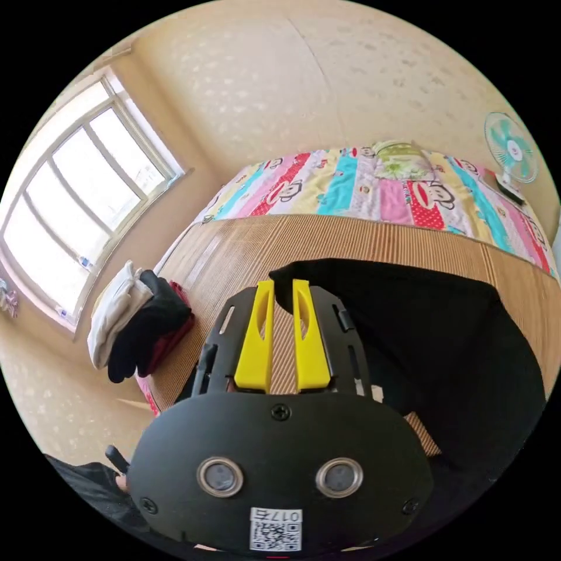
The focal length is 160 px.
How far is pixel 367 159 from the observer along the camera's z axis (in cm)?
61.4

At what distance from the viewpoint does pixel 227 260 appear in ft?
1.836

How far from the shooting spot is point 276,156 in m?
1.023

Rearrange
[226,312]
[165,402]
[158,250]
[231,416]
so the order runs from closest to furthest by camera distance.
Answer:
[231,416] < [226,312] < [165,402] < [158,250]

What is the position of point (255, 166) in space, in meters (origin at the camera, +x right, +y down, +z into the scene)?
(-0.205, -0.953, 1.095)

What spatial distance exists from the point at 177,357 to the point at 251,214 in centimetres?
61.9

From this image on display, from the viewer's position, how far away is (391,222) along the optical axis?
0.386 m

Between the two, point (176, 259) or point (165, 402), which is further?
point (176, 259)

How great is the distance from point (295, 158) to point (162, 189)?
119.0cm

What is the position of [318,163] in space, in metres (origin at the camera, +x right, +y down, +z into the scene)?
(0.199, -0.666, 0.738)

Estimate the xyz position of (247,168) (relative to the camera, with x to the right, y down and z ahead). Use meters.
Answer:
(-0.283, -0.983, 1.146)

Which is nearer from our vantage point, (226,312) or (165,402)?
(226,312)

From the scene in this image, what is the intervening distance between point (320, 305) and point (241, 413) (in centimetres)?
6.9

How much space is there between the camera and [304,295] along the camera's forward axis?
10.2 centimetres

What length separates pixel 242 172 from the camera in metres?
1.142

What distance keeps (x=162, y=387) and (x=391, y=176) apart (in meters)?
1.142

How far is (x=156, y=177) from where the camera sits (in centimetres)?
109.9

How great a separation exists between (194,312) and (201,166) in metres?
1.497

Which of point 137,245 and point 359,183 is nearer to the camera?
point 359,183

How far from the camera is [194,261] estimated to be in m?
0.659

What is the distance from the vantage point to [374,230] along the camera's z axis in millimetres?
396

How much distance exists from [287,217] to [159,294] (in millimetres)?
475

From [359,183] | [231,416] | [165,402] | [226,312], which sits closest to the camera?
[231,416]
